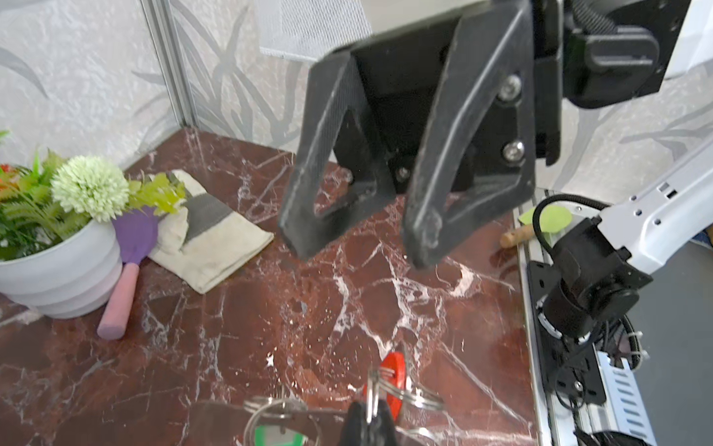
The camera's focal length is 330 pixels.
* **proximity winner the work glove near (214,243) vs the purple-pink trowel near (123,295):** The purple-pink trowel
* **the spot at pixel (151,415) z distance from camera:** 35 centimeters
* **the spot at pixel (678,393) depth from viewpoint:** 39 centimeters
* **the spot at pixel (420,290) z distance from camera:** 48 centimeters
* **the spot at pixel (158,442) observed depth:** 33 centimeters
* **the spot at pixel (666,320) camera depth:** 47 centimeters
* **distance camera to the spot at pixel (271,186):** 62 centimeters
